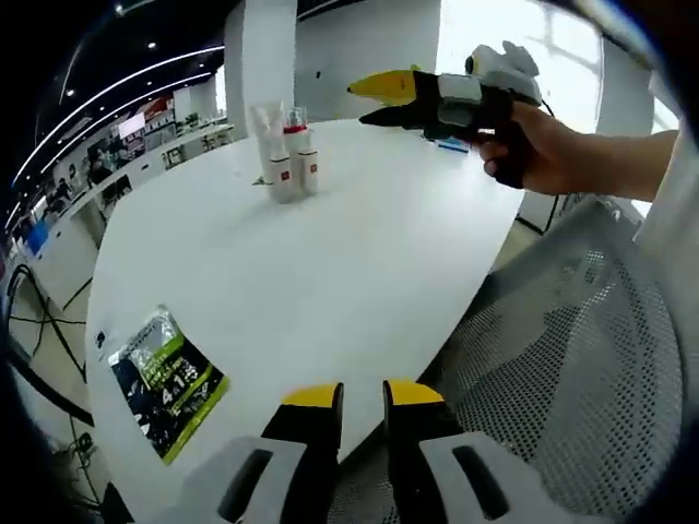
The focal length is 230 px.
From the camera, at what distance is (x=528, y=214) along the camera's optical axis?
75.12 inches

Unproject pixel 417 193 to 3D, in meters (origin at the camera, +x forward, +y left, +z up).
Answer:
(0.421, -0.113, 0.161)

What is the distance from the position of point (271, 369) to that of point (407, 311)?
140 mm

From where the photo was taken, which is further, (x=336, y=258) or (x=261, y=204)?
(x=261, y=204)

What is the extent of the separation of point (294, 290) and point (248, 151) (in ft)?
2.367

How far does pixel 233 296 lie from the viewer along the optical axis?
22.5 cm

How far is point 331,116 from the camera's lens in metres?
2.652

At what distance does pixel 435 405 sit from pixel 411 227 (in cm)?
28.7

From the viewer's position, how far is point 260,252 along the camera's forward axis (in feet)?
0.912

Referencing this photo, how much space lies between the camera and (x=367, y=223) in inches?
13.13

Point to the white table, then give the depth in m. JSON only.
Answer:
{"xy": [328, 251], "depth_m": 0.283}

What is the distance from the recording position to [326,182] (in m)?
0.438

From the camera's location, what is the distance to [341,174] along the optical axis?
1.558 feet

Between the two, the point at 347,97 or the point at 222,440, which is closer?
the point at 222,440

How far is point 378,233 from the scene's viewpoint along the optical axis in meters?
0.318

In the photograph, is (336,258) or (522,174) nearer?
(522,174)

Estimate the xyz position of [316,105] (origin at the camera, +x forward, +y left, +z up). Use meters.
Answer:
(2.633, 0.634, 2.477)

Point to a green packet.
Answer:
(164, 382)

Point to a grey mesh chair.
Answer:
[568,382]

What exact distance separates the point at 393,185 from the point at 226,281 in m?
0.360
